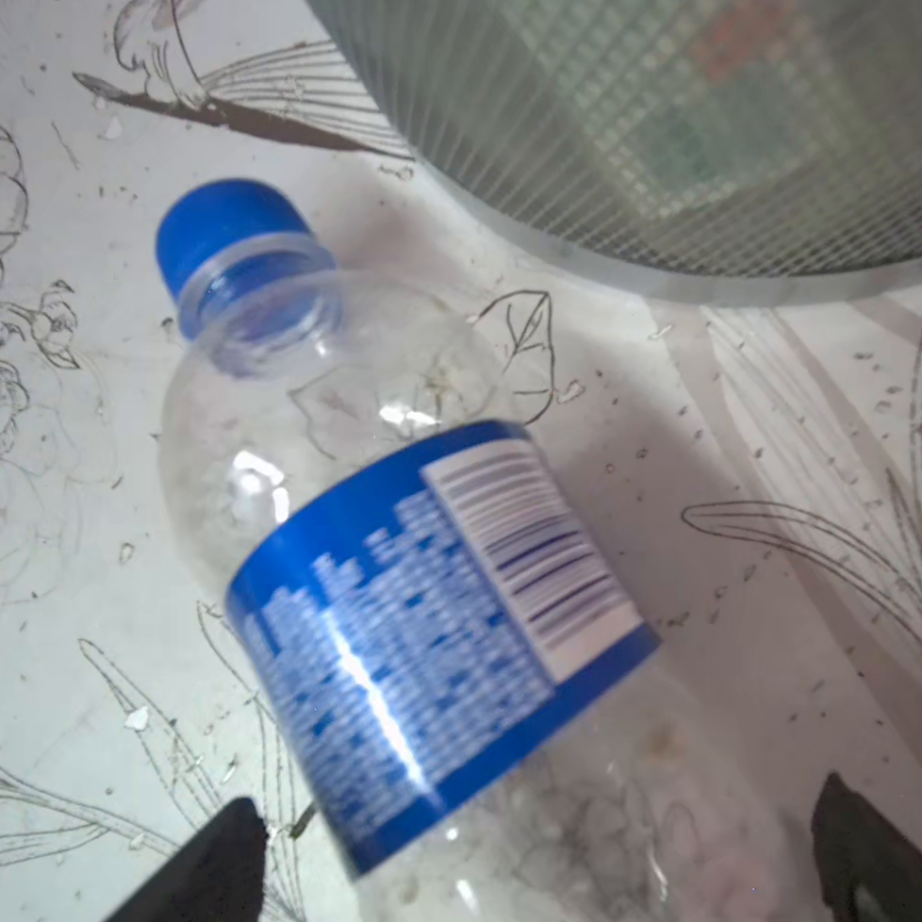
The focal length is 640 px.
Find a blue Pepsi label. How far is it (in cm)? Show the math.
Location: (432, 615)
Endpoints: (281, 724), (584, 529)
Apparent size = sqrt((584 - 281)^2 + (724 - 529)^2) = 360 px
Actual size: about 4.9 cm
Depth = focal length * actual size / apparent size = 640 * 4.9 / 360 = 8.7 cm
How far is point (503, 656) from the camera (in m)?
0.08
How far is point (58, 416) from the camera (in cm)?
16.4
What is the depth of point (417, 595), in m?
0.08
